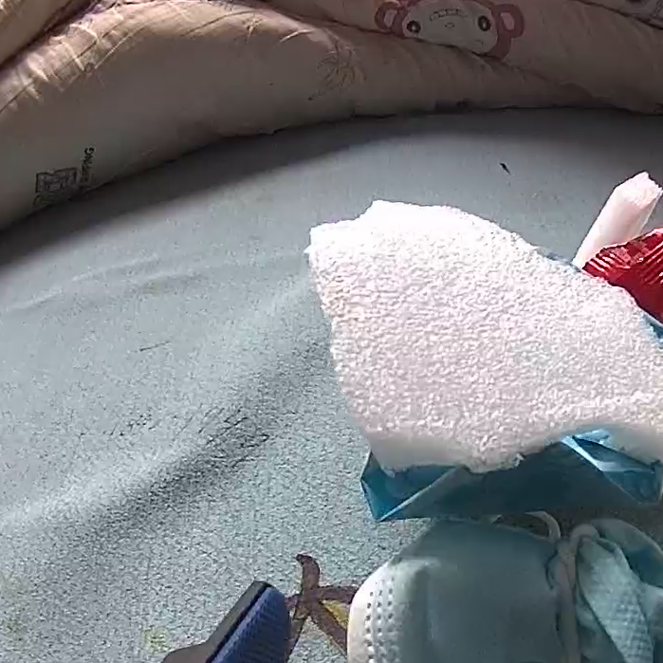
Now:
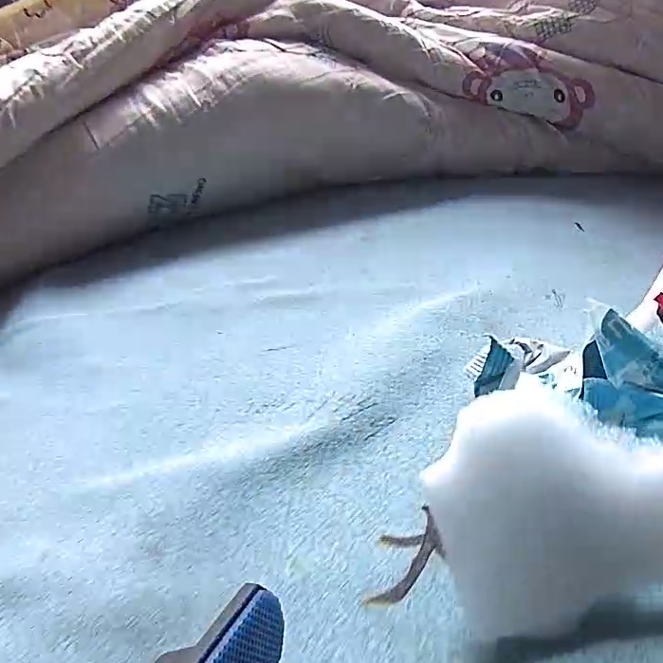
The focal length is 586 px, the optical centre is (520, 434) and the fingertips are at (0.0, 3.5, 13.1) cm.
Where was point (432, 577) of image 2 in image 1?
[308, 653]
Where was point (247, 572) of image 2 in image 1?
[111, 648]
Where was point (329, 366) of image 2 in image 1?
[201, 368]
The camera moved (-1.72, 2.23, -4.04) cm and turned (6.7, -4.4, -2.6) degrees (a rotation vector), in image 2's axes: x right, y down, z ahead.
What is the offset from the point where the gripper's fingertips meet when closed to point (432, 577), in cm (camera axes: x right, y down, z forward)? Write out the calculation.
Same point in image 1: (308, 653)
Lens distortion: too large to triangulate
Depth by eye: about 15.7 cm
Right of the camera = (x - centre x) * depth / focal length = (432 - 520) * 15.7 / 586 = -2.4 cm
Down from the camera = (y - centre y) * depth / focal length = (577 - 434) * 15.7 / 586 = 3.8 cm
Offset = (right, down, depth) - fingertips = (-2.4, 3.8, 15.7) - (0.0, 3.5, 13.1) = (-2.4, 0.3, 2.6) cm
If I closed now, would that point be between the fingertips? no
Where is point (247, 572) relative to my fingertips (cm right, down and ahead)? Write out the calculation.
Same point in image 1: (111, 648)
Lens distortion: too large to triangulate
Depth by eye: about 15.2 cm
Right of the camera: about -7.9 cm
Down from the camera: about 4.0 cm
Offset = (right, down, depth) - fingertips = (-7.9, 4.0, 15.2) - (0.0, 3.5, 13.1) = (-7.9, 0.5, 2.1) cm
If I closed now, would that point be between the fingertips? no
